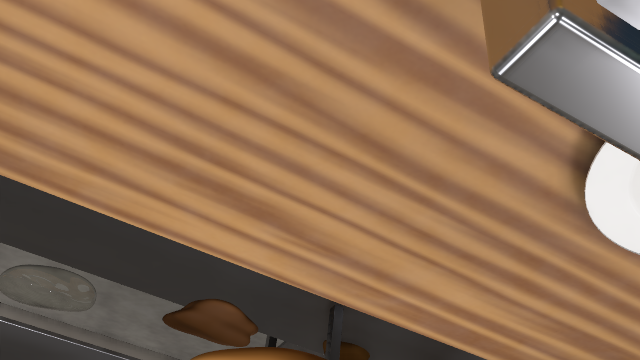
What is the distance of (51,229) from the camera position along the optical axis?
1600 mm

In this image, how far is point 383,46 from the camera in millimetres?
466

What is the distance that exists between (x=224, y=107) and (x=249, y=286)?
1244mm

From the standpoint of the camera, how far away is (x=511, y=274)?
0.674m

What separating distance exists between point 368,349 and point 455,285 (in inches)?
50.95

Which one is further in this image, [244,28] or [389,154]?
[389,154]

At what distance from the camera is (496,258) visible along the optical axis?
0.654 metres

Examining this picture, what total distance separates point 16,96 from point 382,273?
417 mm

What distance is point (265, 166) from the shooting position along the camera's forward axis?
1.908 ft

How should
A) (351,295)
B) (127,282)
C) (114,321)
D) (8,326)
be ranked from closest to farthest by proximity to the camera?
(351,295), (8,326), (127,282), (114,321)

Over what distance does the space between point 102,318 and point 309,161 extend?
96.18 inches

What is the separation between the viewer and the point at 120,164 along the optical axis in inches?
23.66

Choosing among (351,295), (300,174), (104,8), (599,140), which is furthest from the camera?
(351,295)

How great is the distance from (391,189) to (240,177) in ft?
0.485

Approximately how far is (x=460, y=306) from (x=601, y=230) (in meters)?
0.214

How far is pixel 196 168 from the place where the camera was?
0.594 metres

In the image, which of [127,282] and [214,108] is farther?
[127,282]

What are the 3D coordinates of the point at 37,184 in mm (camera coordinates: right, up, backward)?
(-296, -5, -639)

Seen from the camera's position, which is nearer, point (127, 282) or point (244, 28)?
point (244, 28)

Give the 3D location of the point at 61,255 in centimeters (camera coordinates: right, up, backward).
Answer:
(-71.8, -21.0, -169.2)

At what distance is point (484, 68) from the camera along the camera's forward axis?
0.471m

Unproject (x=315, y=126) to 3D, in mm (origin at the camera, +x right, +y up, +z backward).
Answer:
(-4, 47, -536)

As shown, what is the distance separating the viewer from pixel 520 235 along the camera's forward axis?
621 mm
